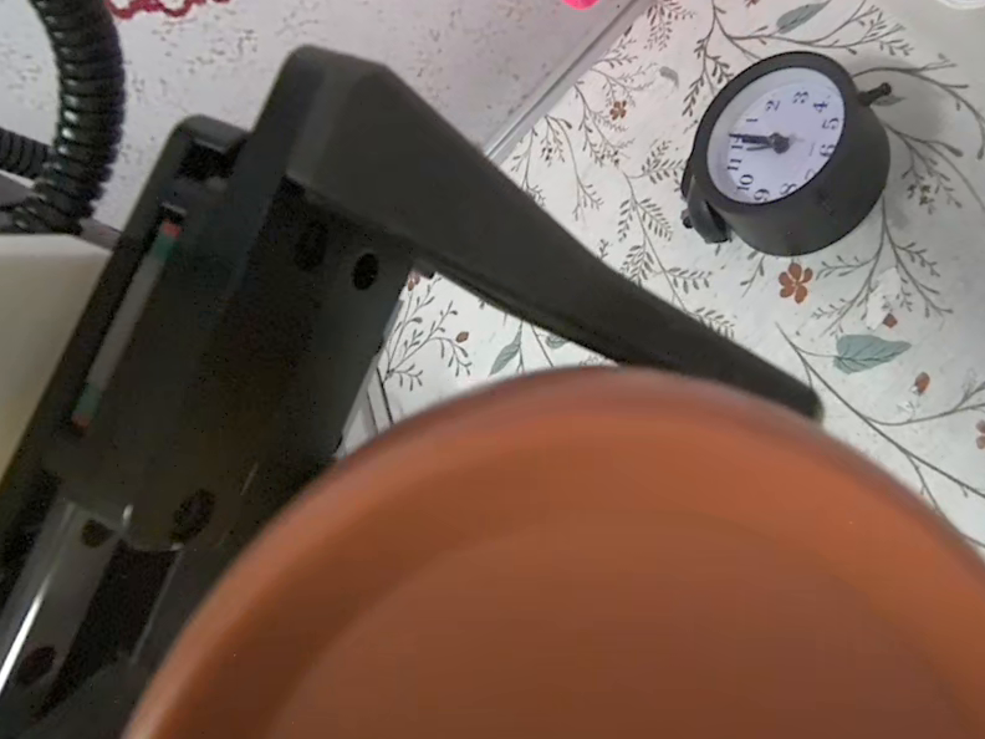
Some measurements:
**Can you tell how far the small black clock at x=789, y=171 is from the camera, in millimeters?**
around 385 millimeters

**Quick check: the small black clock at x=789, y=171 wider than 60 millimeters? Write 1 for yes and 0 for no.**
1

